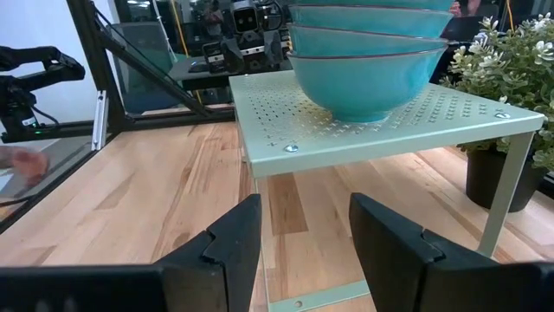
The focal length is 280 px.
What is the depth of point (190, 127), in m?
0.730
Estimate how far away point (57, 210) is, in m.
0.418
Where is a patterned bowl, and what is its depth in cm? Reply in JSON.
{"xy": [393, 21], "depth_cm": 16.6}
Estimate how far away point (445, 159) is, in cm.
48.5
